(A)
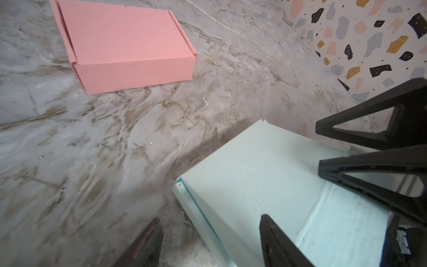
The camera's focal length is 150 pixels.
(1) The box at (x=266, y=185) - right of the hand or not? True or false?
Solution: true
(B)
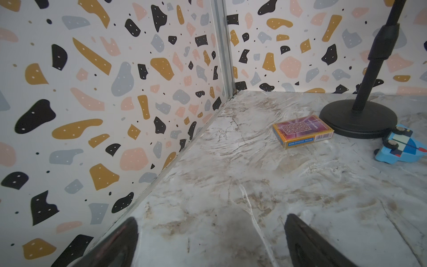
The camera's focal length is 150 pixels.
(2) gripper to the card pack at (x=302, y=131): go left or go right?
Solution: right
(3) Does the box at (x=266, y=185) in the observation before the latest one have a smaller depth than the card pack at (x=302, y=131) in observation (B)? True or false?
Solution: true
